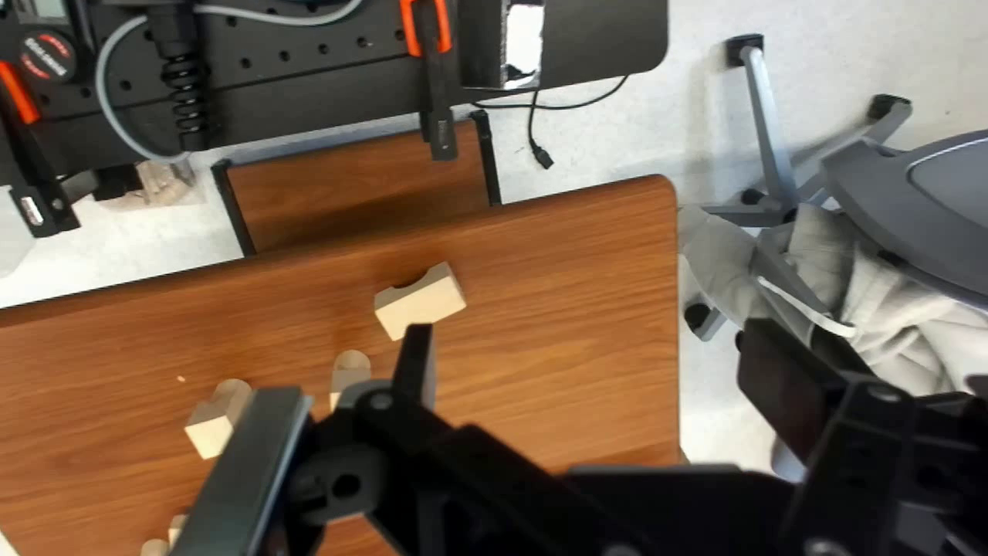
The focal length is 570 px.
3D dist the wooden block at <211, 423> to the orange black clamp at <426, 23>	30.1 cm
